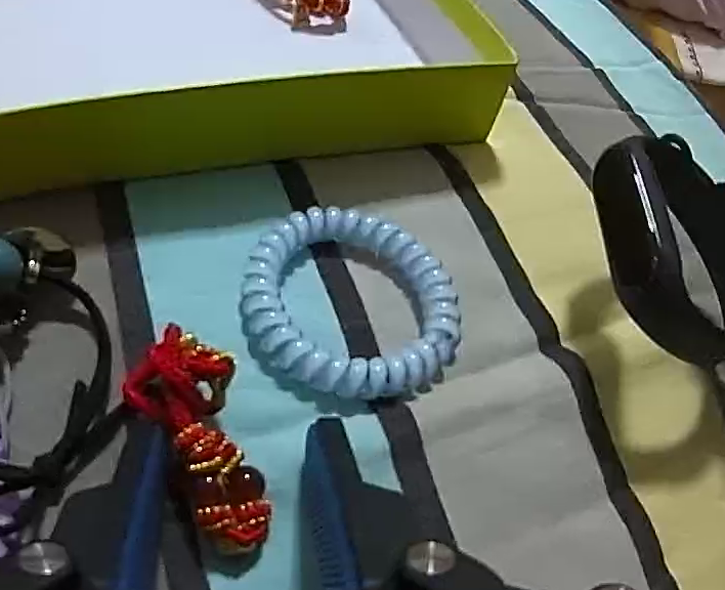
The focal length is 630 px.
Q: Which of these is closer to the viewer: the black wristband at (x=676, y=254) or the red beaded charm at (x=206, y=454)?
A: It's the red beaded charm.
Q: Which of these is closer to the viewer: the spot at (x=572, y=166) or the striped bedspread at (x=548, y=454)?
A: It's the striped bedspread at (x=548, y=454).
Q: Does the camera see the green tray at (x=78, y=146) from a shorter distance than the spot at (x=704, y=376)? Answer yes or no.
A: yes
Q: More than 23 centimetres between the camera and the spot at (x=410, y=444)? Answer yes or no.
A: no
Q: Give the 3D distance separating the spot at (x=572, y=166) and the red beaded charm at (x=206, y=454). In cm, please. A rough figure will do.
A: approx 16 centimetres
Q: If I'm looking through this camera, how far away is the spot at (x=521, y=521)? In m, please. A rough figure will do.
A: It's 0.13 metres away.
